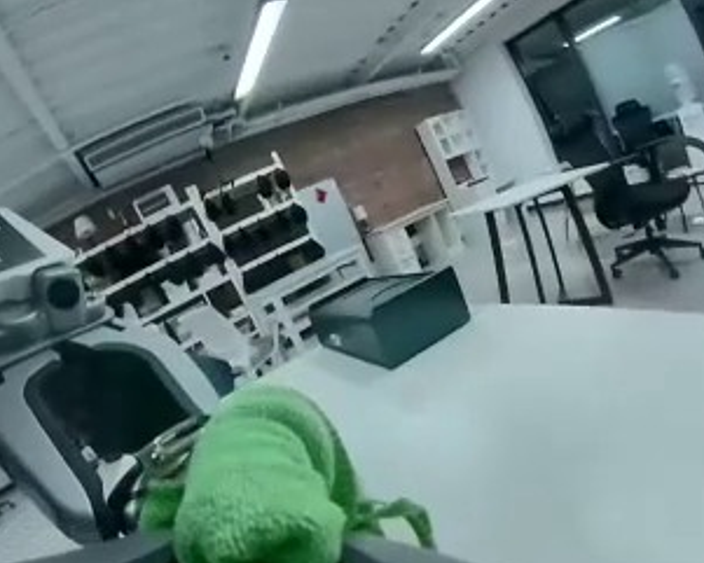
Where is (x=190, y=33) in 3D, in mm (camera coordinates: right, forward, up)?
(-1159, 2456, 2070)

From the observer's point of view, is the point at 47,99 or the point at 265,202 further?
the point at 265,202

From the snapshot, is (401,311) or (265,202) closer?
(401,311)

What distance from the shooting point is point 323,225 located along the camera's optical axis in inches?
158.80

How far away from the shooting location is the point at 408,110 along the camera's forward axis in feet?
17.87

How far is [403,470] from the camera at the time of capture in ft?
0.84

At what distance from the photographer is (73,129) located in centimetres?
255.0

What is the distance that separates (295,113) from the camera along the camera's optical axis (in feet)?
14.37

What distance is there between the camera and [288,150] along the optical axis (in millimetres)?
4497

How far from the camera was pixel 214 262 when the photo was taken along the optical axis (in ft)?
11.24

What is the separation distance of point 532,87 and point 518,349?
5938 mm

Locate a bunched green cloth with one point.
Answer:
[260,524]

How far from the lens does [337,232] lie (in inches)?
161.63

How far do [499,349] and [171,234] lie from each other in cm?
353.8

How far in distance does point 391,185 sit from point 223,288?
286.8cm

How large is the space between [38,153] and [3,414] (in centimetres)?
377.1

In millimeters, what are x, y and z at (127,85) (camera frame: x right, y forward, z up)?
(-1803, 2549, 1805)

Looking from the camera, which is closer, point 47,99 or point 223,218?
point 47,99
